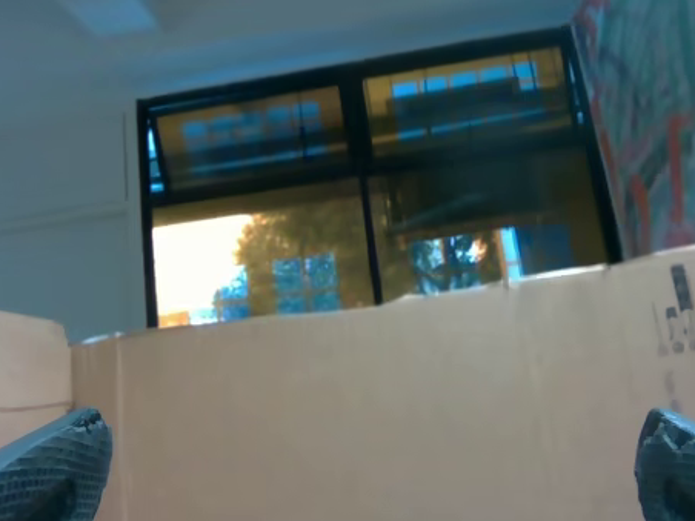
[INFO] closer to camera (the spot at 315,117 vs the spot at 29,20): The spot at 29,20.
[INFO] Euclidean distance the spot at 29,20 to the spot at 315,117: 1.23 m.
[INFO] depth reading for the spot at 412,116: 2.46 m.
